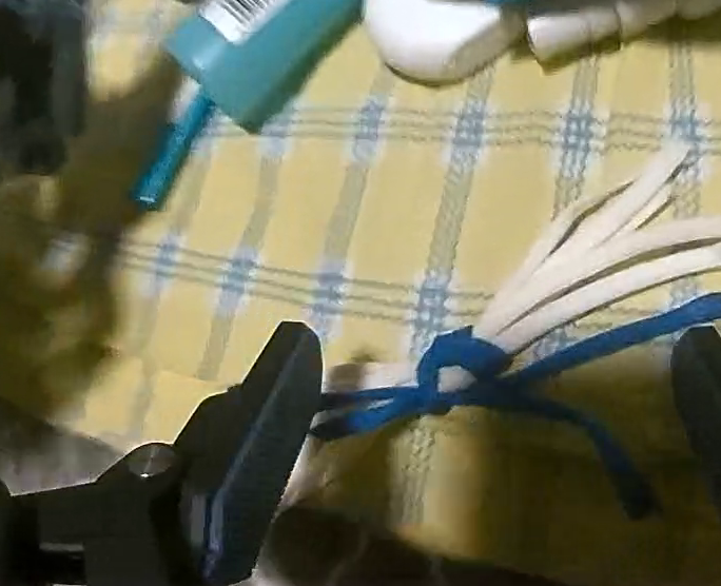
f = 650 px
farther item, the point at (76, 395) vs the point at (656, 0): the point at (76, 395)
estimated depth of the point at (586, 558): 12 cm
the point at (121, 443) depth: 18 cm
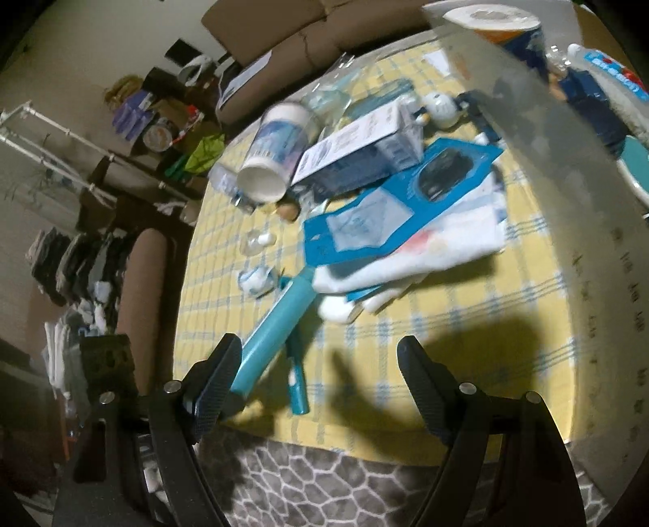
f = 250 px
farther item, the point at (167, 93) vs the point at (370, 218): the point at (167, 93)
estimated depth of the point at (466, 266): 16 cm
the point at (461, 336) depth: 14 cm
